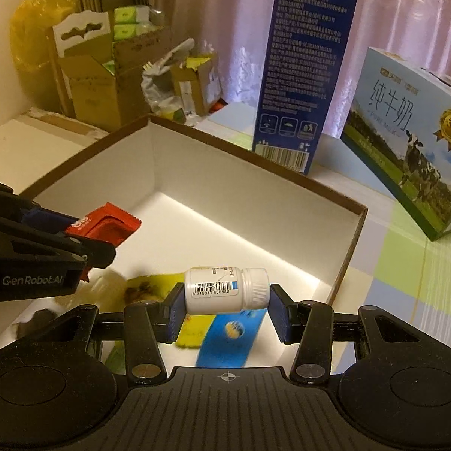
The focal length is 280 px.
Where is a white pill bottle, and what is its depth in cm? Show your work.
Pixel: (227, 290)
Edges: (184, 291), (269, 289)
Size in the image = sqrt((269 - 184)^2 + (291 - 289)^2) = 85 px
Physical size: about 4.1 cm
Distance from the camera = focal length * physical size / size in the image = 280 * 4.1 / 85 = 13.5 cm
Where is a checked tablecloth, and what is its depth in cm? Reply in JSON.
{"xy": [416, 282], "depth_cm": 30.3}
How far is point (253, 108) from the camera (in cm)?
55.4
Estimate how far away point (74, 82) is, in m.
0.882
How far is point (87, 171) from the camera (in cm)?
25.1
